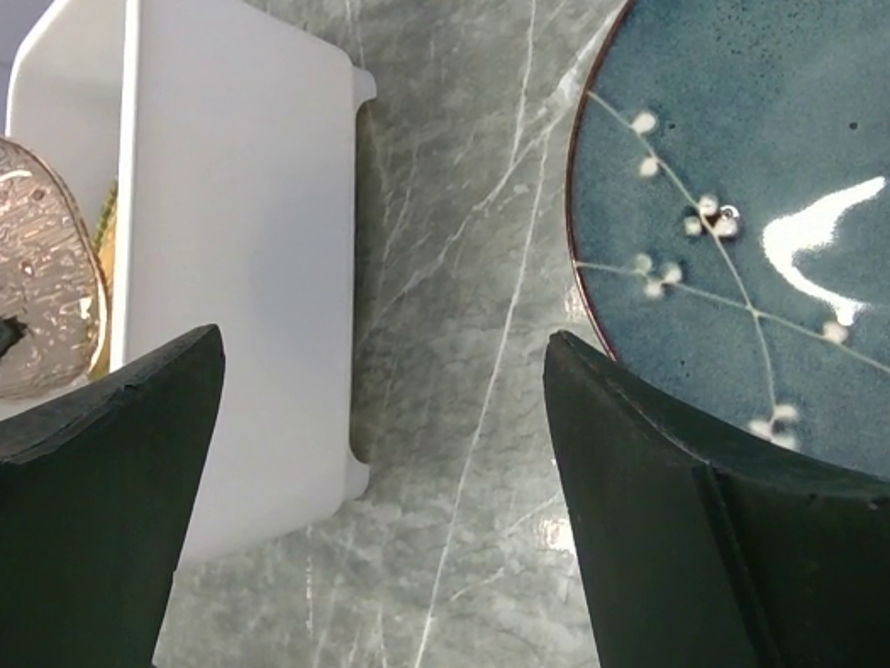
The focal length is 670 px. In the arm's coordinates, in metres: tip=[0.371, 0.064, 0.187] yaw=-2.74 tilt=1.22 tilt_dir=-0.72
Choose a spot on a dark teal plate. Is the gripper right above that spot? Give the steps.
Dark teal plate: pixel (760, 85)
Where the gripper would land: (678, 346)
Offset right in the image ≈ 0.031 m
Offset up in the image ≈ 0.090 m
Image right, in the arm's axes = (cos(yaw), sin(yaw)) = (cos(-2.74), sin(-2.74)) = (-0.920, -0.391)
Image up, in the arm's axes = (-sin(yaw), cos(yaw)) = (0.391, -0.920)
Move = offset right × image right + offset up × image up = 0.031 × (-0.920, -0.391) + 0.090 × (0.391, -0.920) = (0.007, -0.095) m
Target = tip + move = (0.371, 0.064) + (0.007, -0.095) = (0.378, -0.031) m
Distance to move = √(0.007² + (-0.095)²) = 0.095 m
Lined up (within 0.02 m)? 0.095 ≥ 0.02, so no
